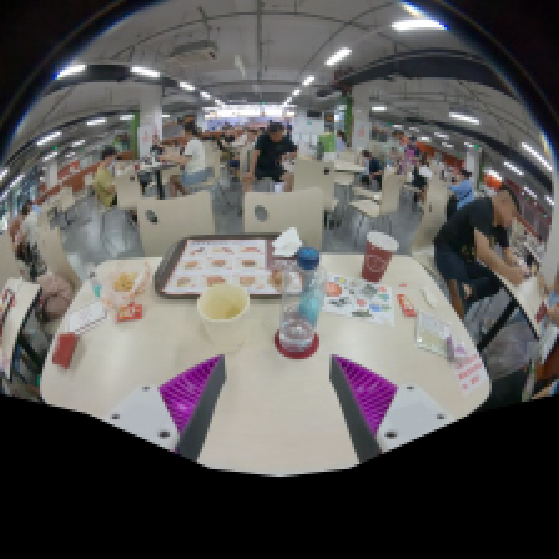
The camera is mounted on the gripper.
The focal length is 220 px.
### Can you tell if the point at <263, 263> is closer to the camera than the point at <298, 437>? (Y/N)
N

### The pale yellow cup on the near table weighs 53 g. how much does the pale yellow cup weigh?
The pale yellow cup weighs 53 g.

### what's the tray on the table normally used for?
It's used for carrying and serving food.

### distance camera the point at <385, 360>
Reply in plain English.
In this image, the depth of the point at <385, 360> is roughly 0.387 m.

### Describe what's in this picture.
A gripper with purple-lined fingers faces a cafeteria table holding a tray, a bottle, cups and food scraps, with people seated at other tables behind it.

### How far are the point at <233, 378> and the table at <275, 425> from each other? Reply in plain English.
A straight line from the point at <233, 378> to the table at <275, 425> would be 0.114 m long.

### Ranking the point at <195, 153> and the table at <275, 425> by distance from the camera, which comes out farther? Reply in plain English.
In terms of distance to the camera, between the point at <195, 153> and the table at <275, 425> the larger belongs to the point at <195, 153>.

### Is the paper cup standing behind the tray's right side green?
No, it's dark red.

